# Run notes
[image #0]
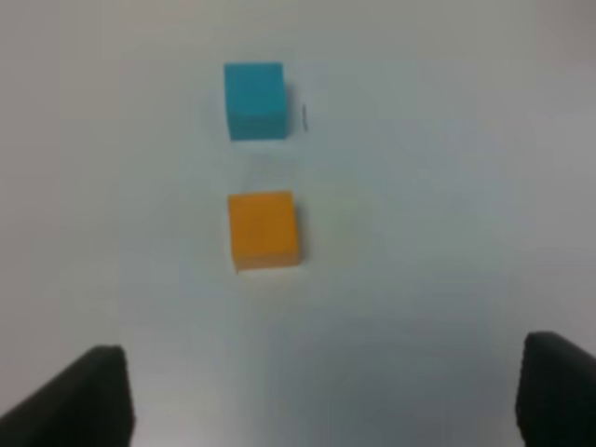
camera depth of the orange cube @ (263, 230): 13.4 inches
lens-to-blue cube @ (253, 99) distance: 14.6 inches
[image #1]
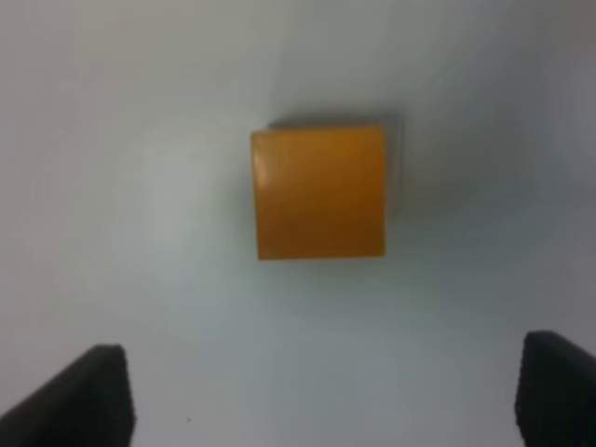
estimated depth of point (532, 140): 7.9 inches
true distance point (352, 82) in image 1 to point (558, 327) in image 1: 4.7 inches
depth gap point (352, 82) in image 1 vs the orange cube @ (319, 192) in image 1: 1.3 inches
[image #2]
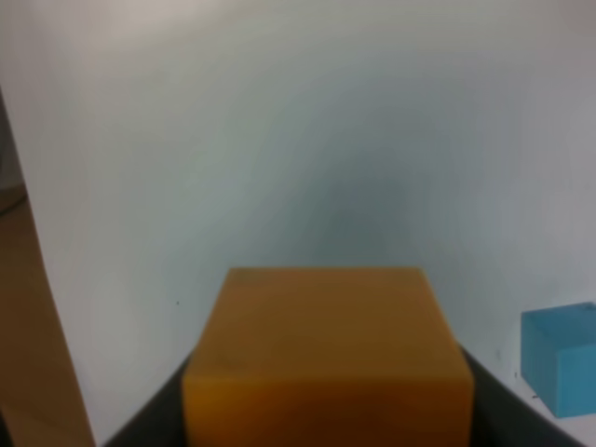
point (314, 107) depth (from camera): 10.0 inches
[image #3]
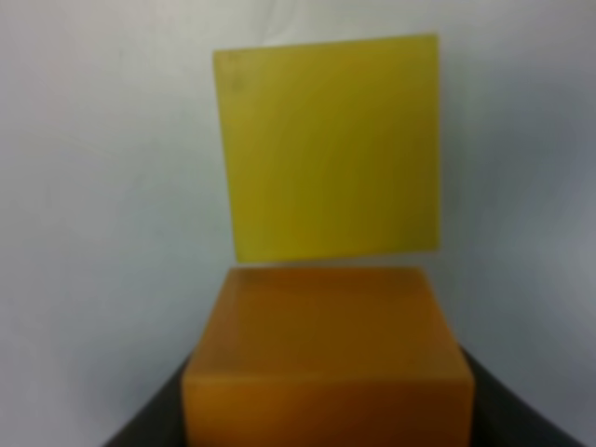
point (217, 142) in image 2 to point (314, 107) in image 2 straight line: 1.9 inches
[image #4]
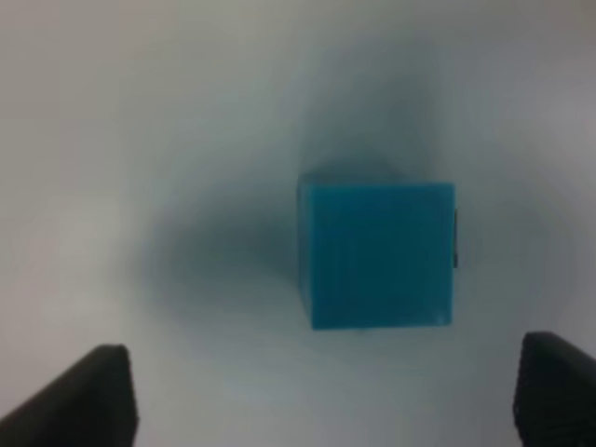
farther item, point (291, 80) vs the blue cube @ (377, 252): point (291, 80)
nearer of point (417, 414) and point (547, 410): point (547, 410)
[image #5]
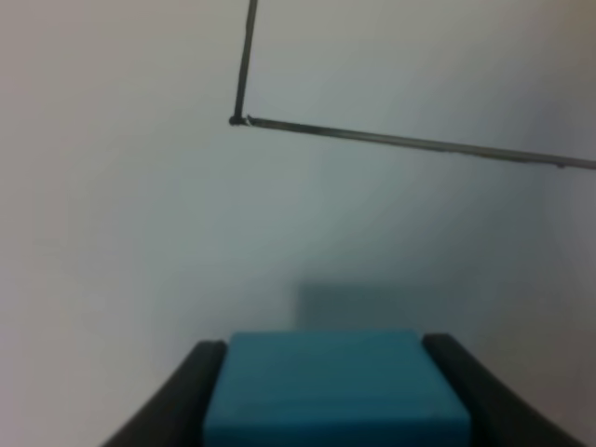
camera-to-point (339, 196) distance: 6.8 inches
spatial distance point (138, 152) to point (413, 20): 3.8 inches
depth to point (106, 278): 7.5 inches
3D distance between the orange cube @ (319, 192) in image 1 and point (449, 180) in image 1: 2.4 inches
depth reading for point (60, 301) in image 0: 14.2 inches
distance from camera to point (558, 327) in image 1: 8.4 inches
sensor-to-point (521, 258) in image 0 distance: 15.1 inches
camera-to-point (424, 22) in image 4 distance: 7.3 inches
